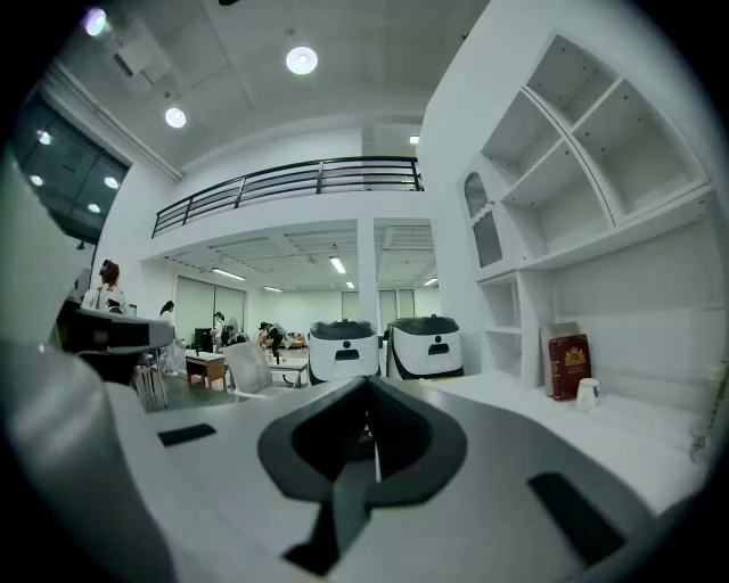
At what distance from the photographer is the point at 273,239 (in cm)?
295.1

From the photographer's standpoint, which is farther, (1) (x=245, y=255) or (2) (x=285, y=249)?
(1) (x=245, y=255)

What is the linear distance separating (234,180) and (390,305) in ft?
17.755

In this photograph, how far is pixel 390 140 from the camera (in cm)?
338.4

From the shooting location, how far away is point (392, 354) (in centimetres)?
145.5

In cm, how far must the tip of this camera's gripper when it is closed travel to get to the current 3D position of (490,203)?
97.6

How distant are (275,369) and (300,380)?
0.386m

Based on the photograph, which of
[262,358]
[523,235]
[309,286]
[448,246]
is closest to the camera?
[523,235]

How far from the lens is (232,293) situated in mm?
5412

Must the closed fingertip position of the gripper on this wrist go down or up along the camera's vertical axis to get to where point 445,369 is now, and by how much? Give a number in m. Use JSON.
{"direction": "down", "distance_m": 0.563}

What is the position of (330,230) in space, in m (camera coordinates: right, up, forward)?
(-0.712, 1.124, 3.122)

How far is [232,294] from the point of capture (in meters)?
5.406

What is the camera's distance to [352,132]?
307.0 cm

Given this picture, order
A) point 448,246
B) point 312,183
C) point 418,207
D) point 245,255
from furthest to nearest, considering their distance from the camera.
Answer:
point 245,255, point 312,183, point 418,207, point 448,246

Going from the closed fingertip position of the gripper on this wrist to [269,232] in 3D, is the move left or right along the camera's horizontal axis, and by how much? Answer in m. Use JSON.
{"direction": "left", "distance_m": 1.574}

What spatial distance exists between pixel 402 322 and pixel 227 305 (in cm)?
659.4

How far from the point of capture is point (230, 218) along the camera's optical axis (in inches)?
90.88

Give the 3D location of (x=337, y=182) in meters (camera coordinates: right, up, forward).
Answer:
(-0.525, 1.832, 2.641)

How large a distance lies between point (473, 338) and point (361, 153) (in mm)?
3754

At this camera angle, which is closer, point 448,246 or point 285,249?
point 448,246

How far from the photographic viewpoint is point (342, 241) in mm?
3600

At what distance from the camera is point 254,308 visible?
570.3 cm

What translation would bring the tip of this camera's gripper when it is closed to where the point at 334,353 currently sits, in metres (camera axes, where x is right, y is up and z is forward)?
(-0.240, -0.409, 1.085)

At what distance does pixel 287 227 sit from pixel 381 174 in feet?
5.888

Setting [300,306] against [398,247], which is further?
[300,306]

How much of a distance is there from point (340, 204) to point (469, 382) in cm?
248.9

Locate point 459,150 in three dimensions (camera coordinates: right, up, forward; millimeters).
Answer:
(855, 1308, 1242)
